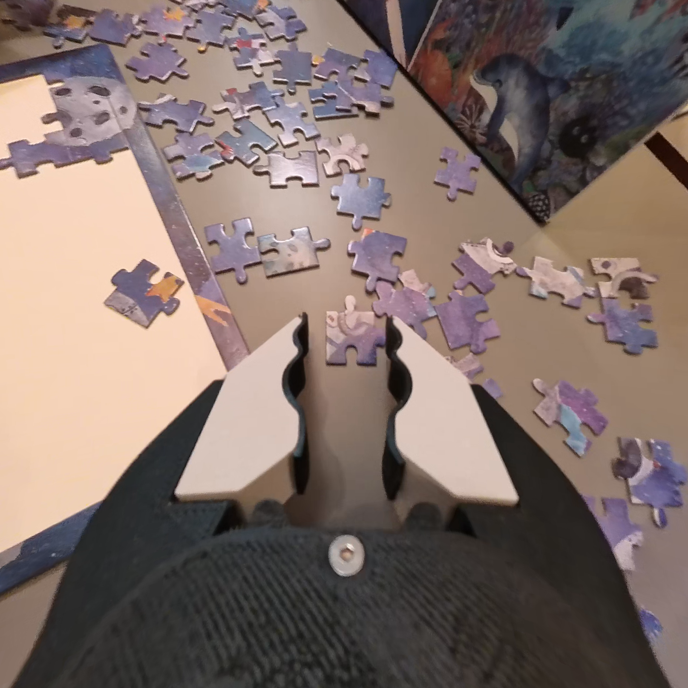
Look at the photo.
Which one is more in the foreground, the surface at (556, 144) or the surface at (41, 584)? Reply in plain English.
Should be the surface at (41, 584).
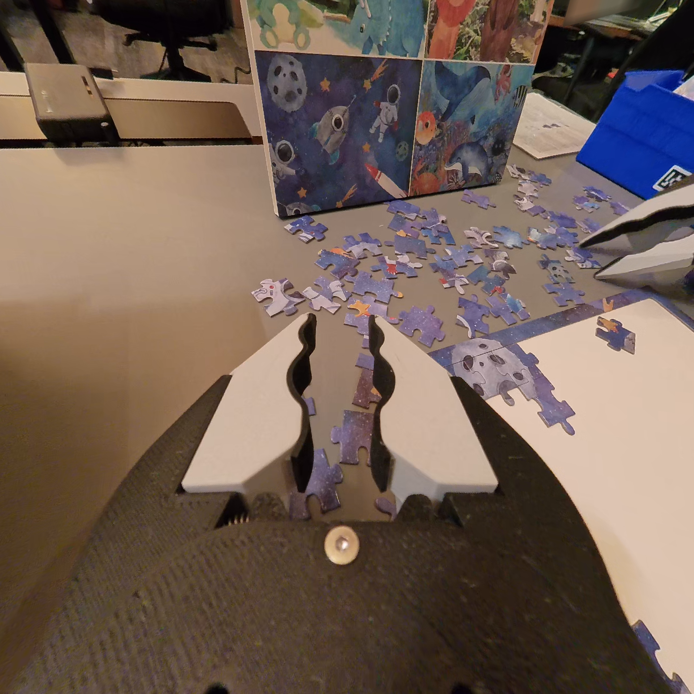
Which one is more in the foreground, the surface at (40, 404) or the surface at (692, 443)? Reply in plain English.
Should be the surface at (40, 404).
